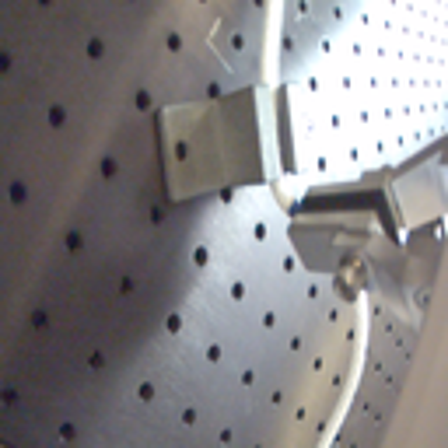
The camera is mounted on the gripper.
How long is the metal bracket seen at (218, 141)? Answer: Around 44 millimetres long.
